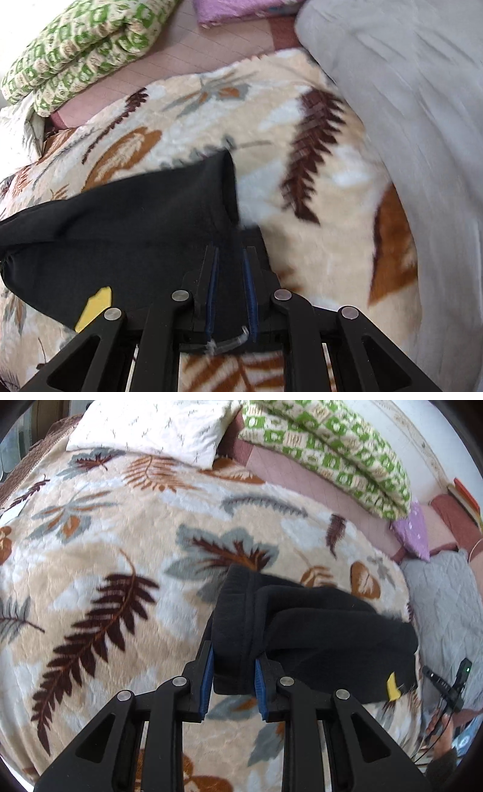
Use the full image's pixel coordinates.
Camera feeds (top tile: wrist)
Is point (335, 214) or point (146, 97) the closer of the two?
point (335, 214)

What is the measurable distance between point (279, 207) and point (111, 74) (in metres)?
0.493

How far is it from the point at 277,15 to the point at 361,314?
0.468m

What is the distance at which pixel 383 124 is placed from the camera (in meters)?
0.152

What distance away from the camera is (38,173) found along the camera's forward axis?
40.6cm

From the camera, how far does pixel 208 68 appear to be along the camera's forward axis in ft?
1.349

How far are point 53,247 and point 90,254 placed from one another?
91mm

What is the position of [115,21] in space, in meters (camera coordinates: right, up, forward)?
(-0.199, 0.286, 0.232)

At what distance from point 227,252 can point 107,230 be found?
0.142 m

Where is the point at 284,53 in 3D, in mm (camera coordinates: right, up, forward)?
(87, 277, 364)

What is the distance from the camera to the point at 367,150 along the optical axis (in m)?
0.201

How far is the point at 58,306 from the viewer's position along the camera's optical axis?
0.559ft

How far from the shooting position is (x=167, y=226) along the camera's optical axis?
0.192 metres

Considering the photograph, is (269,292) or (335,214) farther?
(335,214)

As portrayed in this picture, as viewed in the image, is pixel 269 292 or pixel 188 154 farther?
pixel 188 154

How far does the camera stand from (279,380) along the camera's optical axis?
0.357ft

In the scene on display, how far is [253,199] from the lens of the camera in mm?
202
